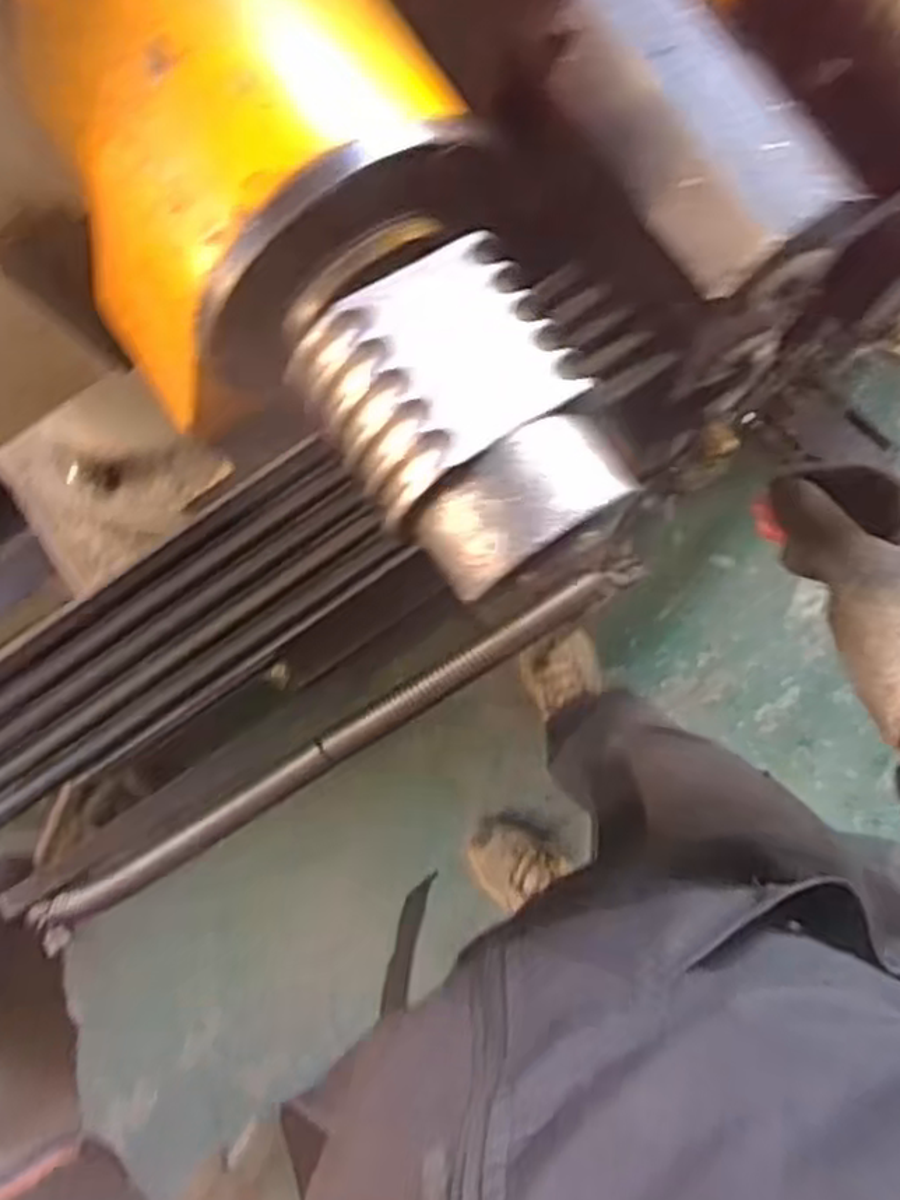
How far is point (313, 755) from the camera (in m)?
0.40
